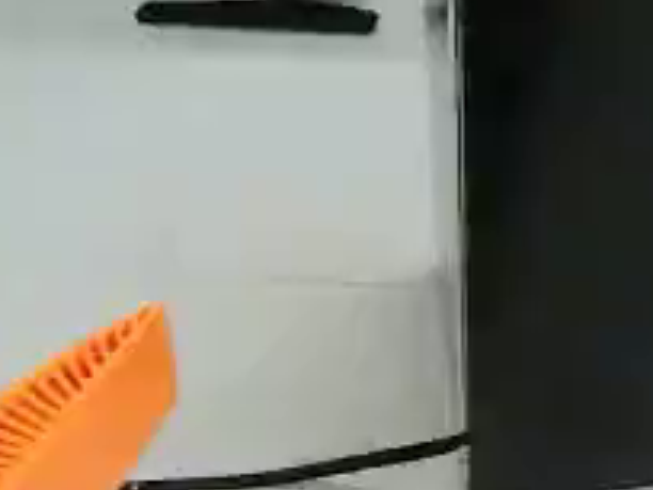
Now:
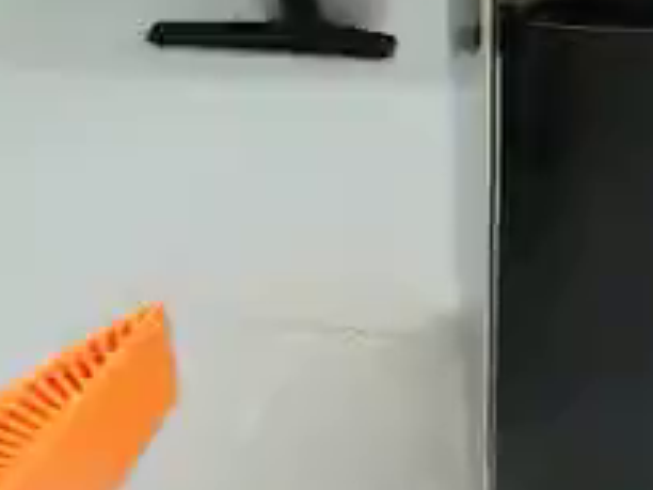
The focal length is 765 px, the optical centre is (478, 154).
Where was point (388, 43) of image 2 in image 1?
[371, 18]
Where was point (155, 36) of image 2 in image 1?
[144, 16]
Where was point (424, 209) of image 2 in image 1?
[406, 172]
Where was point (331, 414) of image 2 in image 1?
[319, 357]
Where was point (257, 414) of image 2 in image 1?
[249, 359]
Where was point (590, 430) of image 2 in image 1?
[556, 339]
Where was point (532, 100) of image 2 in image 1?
[492, 11]
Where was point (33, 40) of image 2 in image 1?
[24, 19]
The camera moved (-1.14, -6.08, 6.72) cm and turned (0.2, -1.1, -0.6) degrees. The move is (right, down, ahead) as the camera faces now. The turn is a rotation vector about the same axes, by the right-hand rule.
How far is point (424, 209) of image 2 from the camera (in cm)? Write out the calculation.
Same point in image 1: (406, 172)
Lens distortion: small
Without the rotation = (406, 172) rotated by (-0.2, 1.1, 0.6) degrees = (421, 174)
Disparity in y = 174 - 209 = -35 px
Pixels from centre = 174 - 154 = 20 px
Depth = (focal length * move down - pixels from centre * move ahead) / disparity = (765 * (-6.08) - 20 * 6.72) / (-35) = (-4651.2 - 134.4) / (-35) = -4785.6 / (-35) = 136.7 cm
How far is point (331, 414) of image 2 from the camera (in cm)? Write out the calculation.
Same point in image 1: (319, 357)
Lens distortion: small
Without the rotation = (319, 357) rotated by (-0.2, 1.1, 0.6) degrees = (332, 357)
Disparity in y = 357 - 414 = -57 px
Pixels from centre = 357 - 154 = 203 px
Depth = (focal length * move down - pixels from centre * move ahead) / disparity = (765 * (-6.08) - 203 * 6.72) / (-57) = (-4651.2 - 1364.16) / (-57) = -6015.36 / (-57) = 105.5 cm
